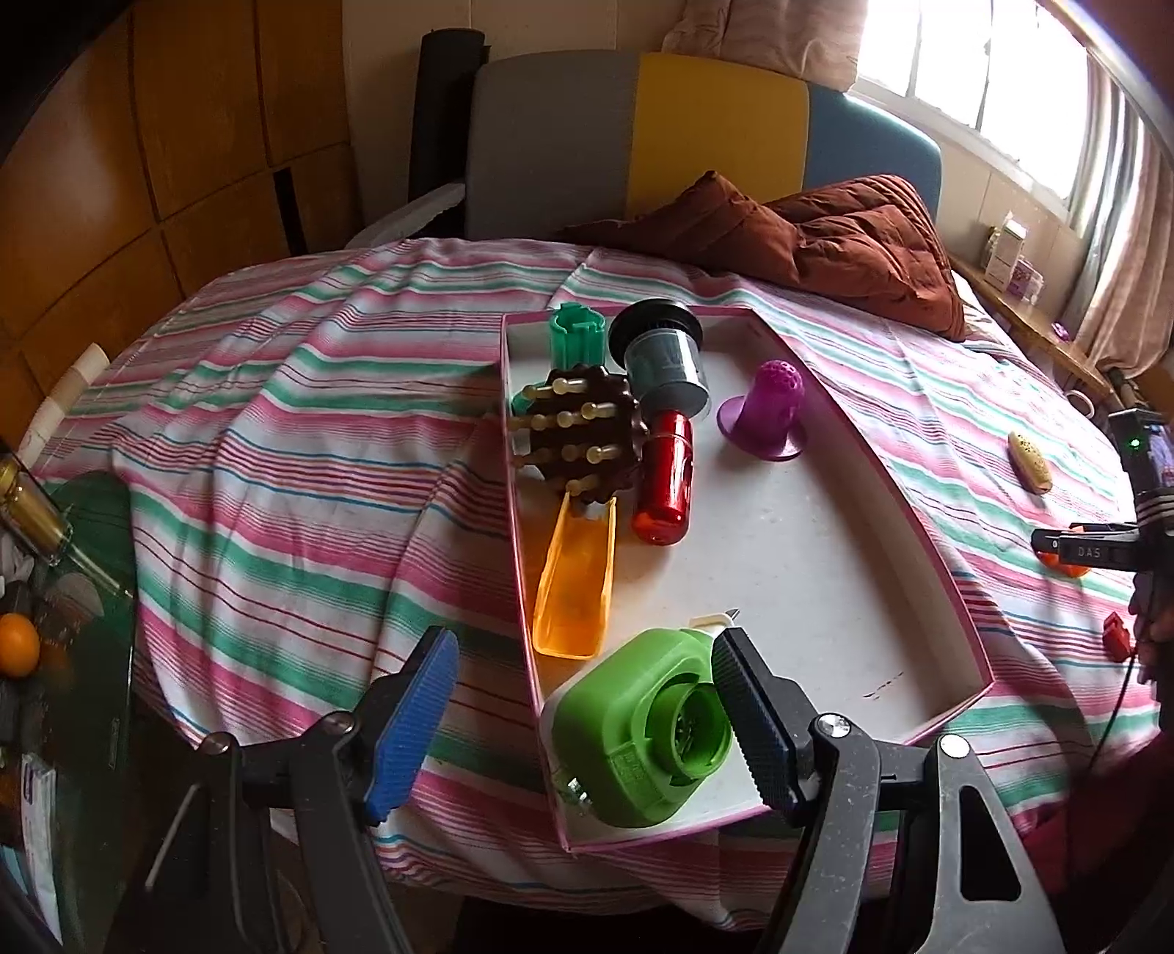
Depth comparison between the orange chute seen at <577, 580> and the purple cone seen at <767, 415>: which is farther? the purple cone
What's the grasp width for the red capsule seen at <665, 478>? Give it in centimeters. 2.4 centimeters
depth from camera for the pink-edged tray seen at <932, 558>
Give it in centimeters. 16.9 centimeters
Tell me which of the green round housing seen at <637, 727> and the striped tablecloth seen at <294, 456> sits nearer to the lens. the green round housing
